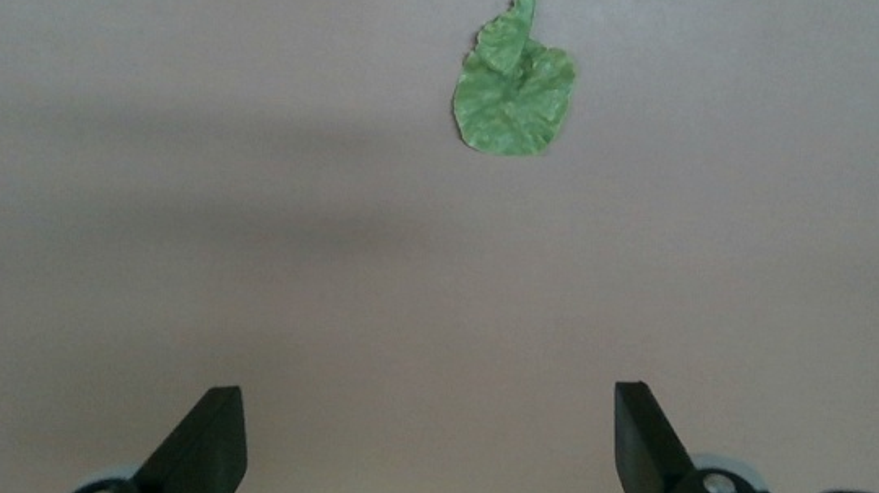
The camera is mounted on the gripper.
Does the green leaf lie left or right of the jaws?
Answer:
right
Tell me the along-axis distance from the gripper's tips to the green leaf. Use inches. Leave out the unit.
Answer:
16.2
